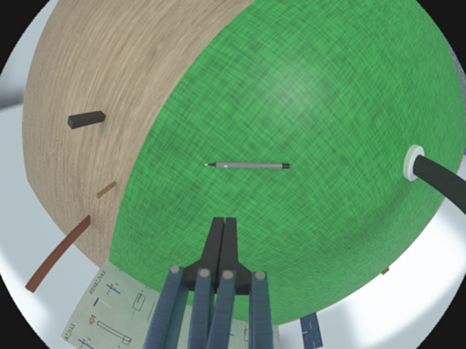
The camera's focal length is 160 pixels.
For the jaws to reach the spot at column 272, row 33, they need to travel 2.2 inches to the right, 7.9 inches up and 5.5 inches forward.
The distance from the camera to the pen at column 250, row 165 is 9.1 inches.
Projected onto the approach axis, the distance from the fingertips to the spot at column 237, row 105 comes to 5.5 inches.
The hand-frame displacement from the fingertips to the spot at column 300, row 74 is 3.8 inches to the right, 5.5 inches up and 5.4 inches forward.
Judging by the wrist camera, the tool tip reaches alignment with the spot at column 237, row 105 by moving up.
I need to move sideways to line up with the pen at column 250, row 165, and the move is 1.0 inches to the right.
